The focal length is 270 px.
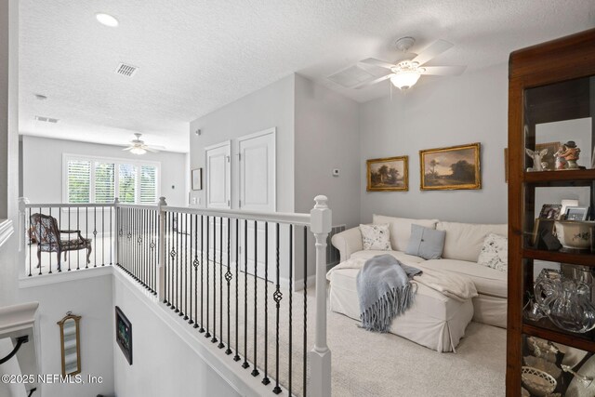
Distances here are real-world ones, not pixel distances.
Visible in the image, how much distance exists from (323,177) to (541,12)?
2.73 metres

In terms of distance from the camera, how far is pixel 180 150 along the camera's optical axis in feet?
29.5

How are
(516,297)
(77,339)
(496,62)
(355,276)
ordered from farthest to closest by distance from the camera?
1. (77,339)
2. (496,62)
3. (355,276)
4. (516,297)

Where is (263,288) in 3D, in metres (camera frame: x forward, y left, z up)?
(3.47, 0.44, -1.17)

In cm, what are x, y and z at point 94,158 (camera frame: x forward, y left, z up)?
(762, 580, 114)

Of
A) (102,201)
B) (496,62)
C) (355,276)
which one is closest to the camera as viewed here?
(355,276)

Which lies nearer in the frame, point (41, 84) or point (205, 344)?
point (205, 344)

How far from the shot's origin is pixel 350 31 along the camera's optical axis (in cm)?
264

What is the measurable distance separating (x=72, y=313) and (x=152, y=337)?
226cm

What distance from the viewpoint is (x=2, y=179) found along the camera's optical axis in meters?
1.16

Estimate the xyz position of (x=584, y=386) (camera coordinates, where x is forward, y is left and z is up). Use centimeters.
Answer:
(108, -116, -76)

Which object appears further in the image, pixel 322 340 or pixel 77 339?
pixel 77 339

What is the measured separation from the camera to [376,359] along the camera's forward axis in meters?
2.00

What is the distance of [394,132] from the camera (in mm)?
4266

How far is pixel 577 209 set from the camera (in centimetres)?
111

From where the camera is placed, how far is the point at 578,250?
1.07m

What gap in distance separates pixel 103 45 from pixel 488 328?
4.77 m

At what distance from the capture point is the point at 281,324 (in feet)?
8.30

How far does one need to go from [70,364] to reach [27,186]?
4.74 metres

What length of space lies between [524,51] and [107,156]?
942 centimetres

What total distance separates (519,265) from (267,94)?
359 centimetres

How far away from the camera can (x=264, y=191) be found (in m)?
3.95

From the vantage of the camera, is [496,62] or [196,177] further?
[196,177]
